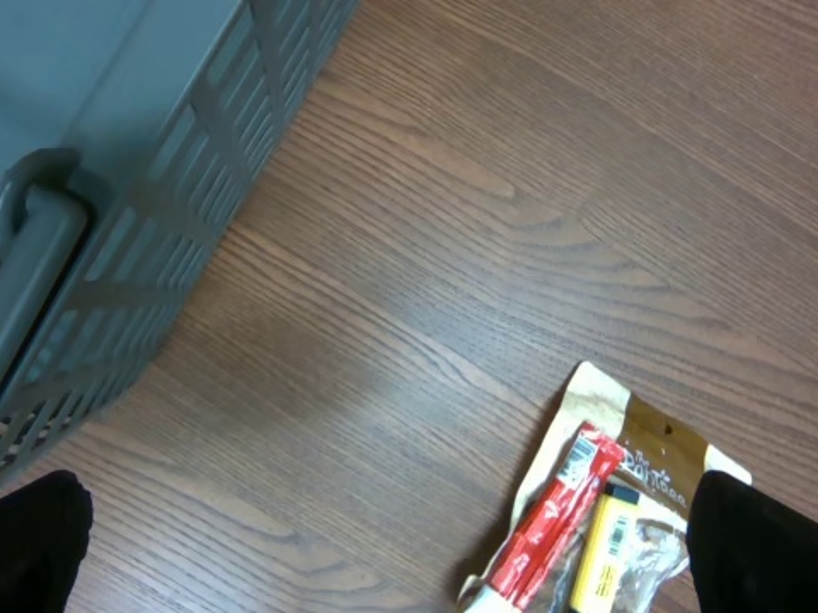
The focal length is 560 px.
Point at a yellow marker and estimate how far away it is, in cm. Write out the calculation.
Position in the image: (610, 533)
Edge pixels: (586, 545), (625, 557)
Span in the image = sqrt((625 - 586)^2 + (557 - 545)^2) = 41 px
Real span ≈ 2.8 cm
Depth = focal length * real span / span in the image = 560 * 2.8 / 41 = 38.2 cm
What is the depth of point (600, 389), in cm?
39.3
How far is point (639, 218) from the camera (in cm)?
40.3
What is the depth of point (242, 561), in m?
0.38
